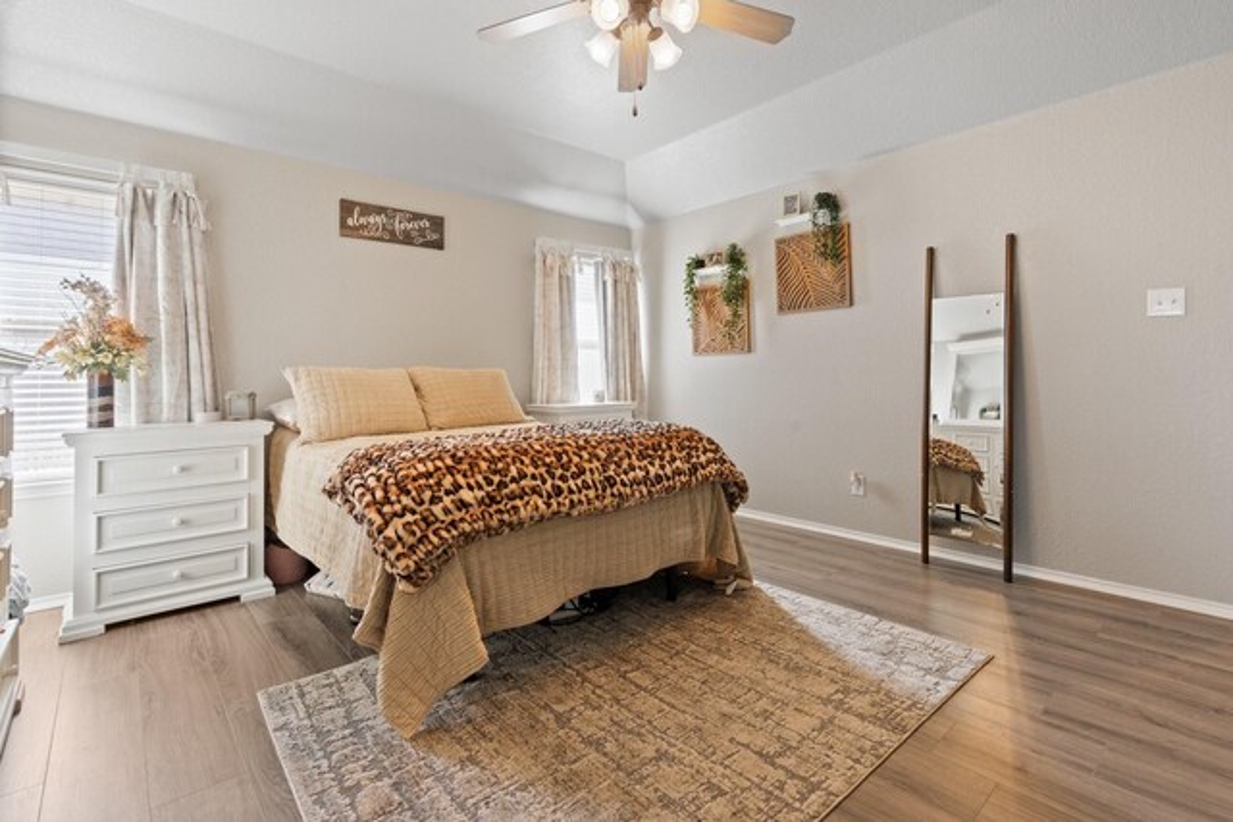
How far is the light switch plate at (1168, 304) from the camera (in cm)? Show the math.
Opposite edges: (1146, 302), (1186, 302)
Actual size ≈ 17.5 cm
Size in the image = 1186 - 1146 = 40 px
Focal length ≈ 590 px
Depth = focal length * actual size / size in the image = 590 * 17.5 / 40 = 258.1 cm
